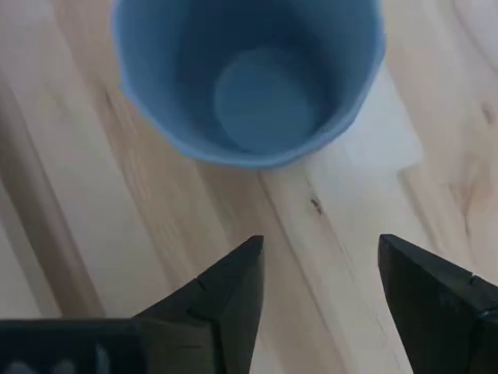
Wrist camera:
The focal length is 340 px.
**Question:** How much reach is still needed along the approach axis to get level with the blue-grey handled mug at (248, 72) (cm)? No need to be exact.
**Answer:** 12 cm

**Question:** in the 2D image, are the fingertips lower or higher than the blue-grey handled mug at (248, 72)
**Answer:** lower

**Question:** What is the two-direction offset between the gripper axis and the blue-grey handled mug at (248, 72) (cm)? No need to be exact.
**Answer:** 4 cm left; 5 cm up

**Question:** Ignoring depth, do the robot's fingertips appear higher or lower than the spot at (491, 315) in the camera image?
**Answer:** higher

